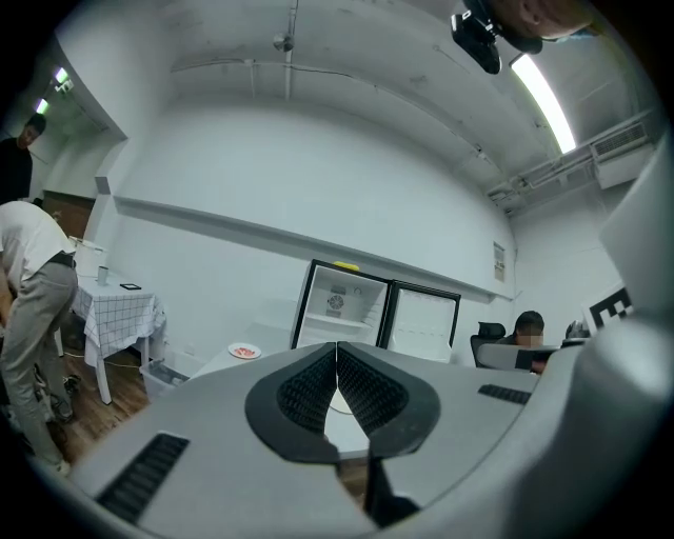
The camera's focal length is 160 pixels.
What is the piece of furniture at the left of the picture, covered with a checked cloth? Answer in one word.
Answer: Table
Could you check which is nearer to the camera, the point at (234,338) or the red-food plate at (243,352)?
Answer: red-food plate at (243,352)
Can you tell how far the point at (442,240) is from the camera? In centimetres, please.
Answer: 146.1
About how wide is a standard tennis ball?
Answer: A standard tennis ball is about 6.7 centimetres across.
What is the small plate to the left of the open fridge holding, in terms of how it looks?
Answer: The small plate has something red on it.
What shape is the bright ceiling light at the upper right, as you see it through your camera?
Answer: A long, slightly curved strip
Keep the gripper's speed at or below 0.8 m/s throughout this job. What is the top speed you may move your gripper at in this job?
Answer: The top speed for the gripper is 0.8 m/s.
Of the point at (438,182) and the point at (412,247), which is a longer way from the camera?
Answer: point at (438,182)
